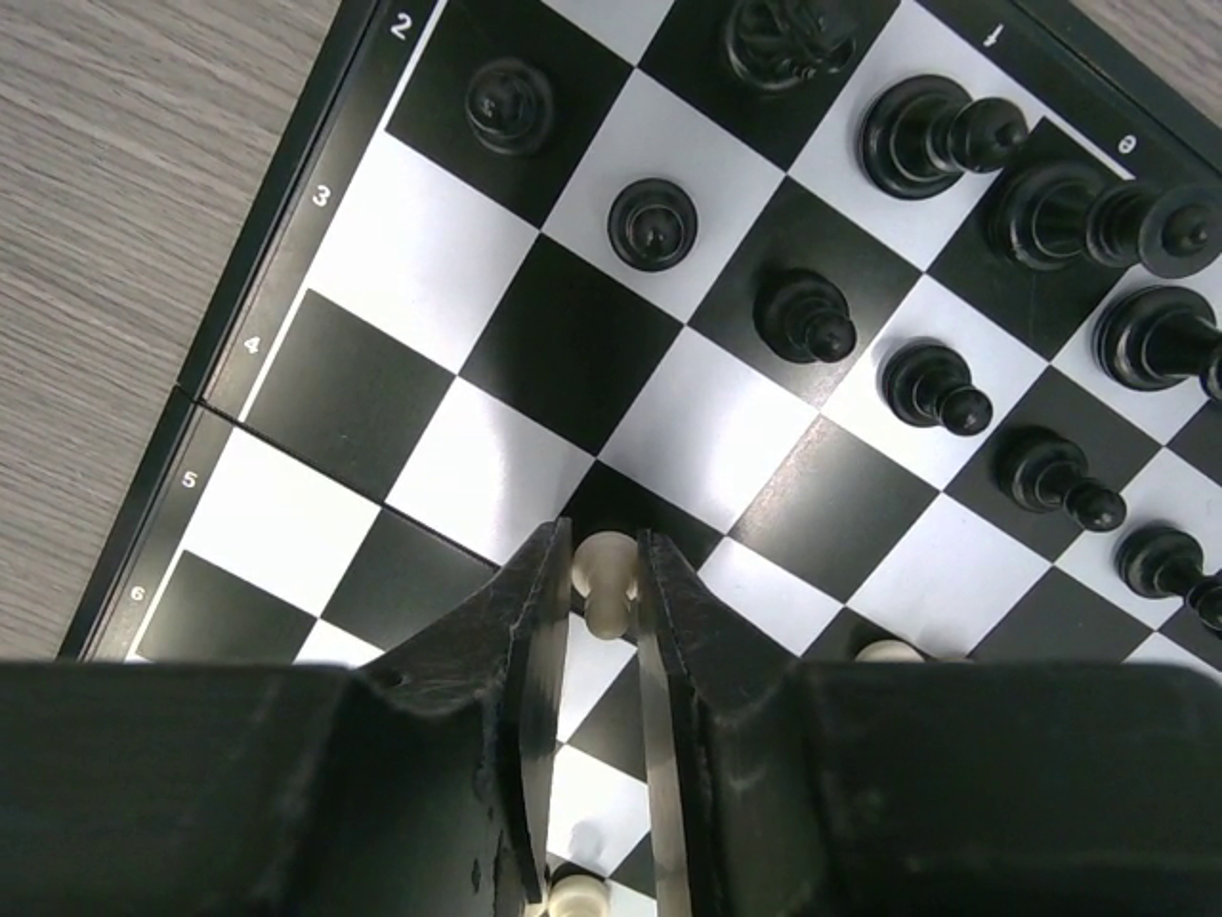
Question: please estimate depth for the small black pawn at pixel (927, 377)
Roughly is fine.
Answer: That's 13 centimeters.

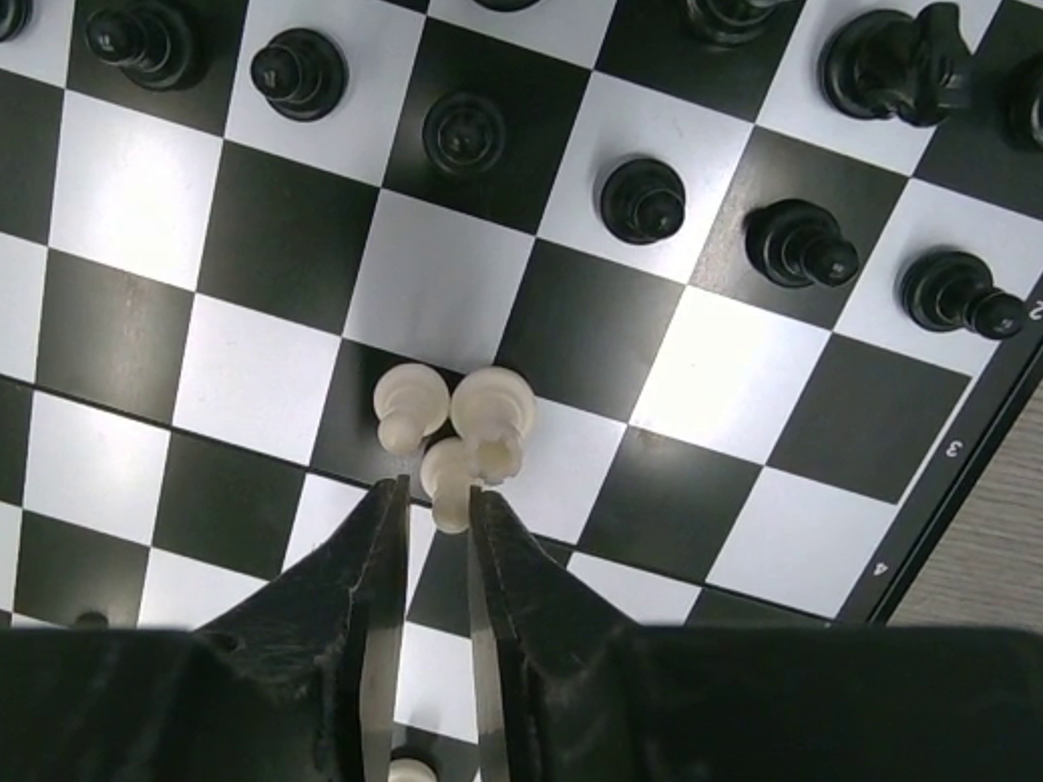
Question: please estimate depth for the small black pawn at pixel (949, 286)
Roughly is fine.
Answer: That's 14 centimeters.

